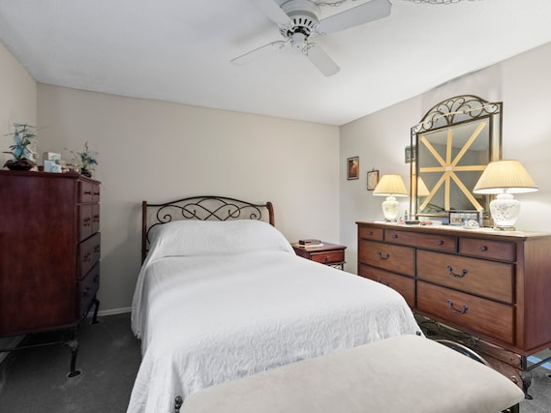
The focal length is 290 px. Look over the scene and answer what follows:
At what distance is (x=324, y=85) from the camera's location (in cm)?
293

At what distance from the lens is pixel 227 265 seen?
2430 millimetres

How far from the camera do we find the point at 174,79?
2.82 metres

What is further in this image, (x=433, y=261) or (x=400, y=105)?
(x=400, y=105)

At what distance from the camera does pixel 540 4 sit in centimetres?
169

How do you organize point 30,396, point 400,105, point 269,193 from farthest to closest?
point 269,193 > point 400,105 > point 30,396

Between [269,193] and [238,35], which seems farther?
[269,193]

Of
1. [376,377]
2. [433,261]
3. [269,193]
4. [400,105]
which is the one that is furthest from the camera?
[269,193]

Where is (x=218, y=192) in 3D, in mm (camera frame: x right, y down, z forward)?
(-711, -170, 3654)

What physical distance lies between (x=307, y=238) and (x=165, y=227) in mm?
2017

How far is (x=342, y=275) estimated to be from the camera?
2.16 meters

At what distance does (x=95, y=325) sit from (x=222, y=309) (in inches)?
86.4

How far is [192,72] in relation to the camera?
2663 mm

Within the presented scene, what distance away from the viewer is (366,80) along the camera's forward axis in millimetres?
2787

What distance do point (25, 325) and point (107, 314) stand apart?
126 centimetres

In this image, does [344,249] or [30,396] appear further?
[344,249]

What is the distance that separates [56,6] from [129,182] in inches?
69.3

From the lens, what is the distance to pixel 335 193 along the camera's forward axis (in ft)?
14.4

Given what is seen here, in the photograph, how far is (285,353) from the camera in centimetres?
136

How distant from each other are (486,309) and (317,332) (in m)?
1.42

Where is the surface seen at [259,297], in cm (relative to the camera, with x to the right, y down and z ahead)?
(-9, 51, 164)

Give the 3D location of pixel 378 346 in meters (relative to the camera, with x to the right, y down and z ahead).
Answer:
(0.49, 0.67, 1.39)

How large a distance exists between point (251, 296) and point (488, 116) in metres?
2.49
